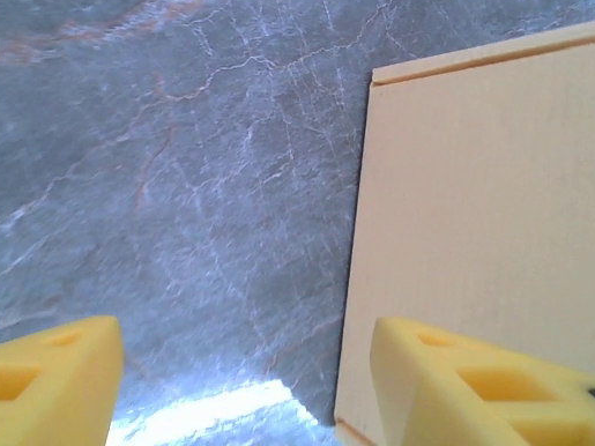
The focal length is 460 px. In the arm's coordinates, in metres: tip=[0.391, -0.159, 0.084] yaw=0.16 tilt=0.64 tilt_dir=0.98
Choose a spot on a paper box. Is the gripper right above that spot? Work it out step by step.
Paper box: at (489, 227)
Where the gripper would land: (152, 270)
Error right in the picture ≈ 0.088 m
Error up in the picture ≈ 0.016 m
Picture right, in the arm's axes = (cos(yaw), sin(yaw)) = (cos(0.16), sin(0.16)) = (0.987, 0.159)
Picture up, in the arm's axes = (-sin(yaw), cos(yaw)) = (-0.159, 0.987)
Move = error right * picture right + error up * picture up = 0.088 * (0.987, 0.159) + 0.016 * (-0.159, 0.987) = (0.084, 0.030) m
Target = tip + move = (0.391, -0.159) + (0.084, 0.030) = (0.475, -0.129) m
Distance to move = sqrt(0.084^2 + 0.030^2) = 0.089 m
Lined up (within 0.02 m)? 0.089 >= 0.02, so no
